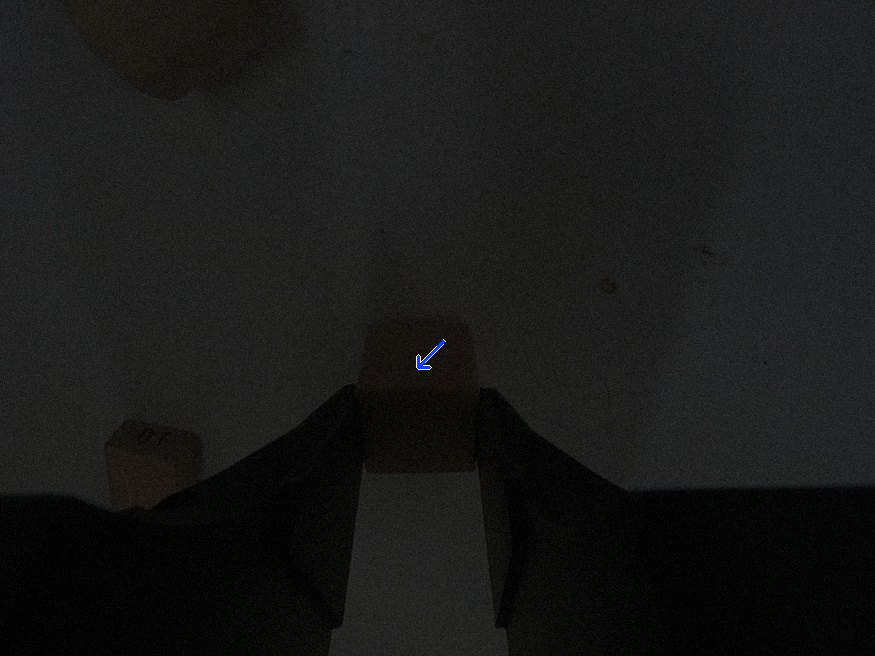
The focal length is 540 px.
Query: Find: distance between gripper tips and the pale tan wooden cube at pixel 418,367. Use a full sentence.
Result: From the end effector fingertips to the pale tan wooden cube at pixel 418,367 it is 0.6 in.
